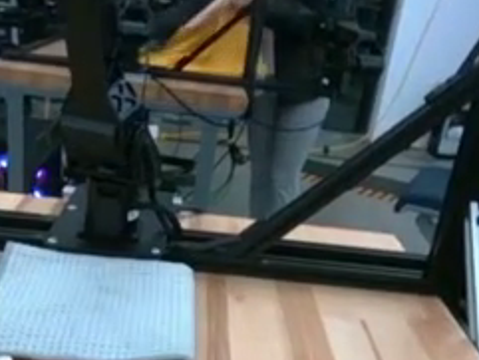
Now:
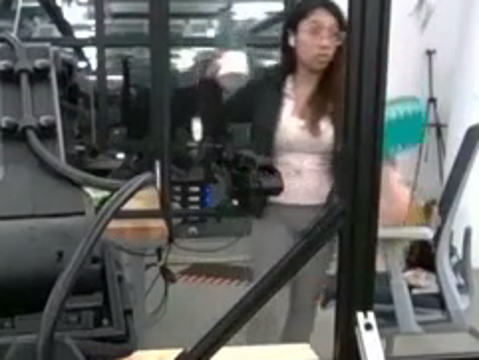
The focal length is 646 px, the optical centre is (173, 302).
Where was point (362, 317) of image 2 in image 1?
[476, 208]
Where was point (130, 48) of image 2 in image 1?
out of view
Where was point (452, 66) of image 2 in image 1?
out of view
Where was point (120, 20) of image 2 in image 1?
out of view
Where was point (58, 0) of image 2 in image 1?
out of view
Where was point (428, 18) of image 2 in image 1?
out of view
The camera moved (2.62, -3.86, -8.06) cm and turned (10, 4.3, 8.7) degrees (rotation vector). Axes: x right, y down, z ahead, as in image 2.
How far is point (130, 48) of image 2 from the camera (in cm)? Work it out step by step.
In image 1: out of view, so can't triangulate
Depth ≈ 455.6 cm
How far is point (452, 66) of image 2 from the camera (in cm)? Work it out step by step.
In image 1: out of view, so can't triangulate
Depth ≈ 485.7 cm
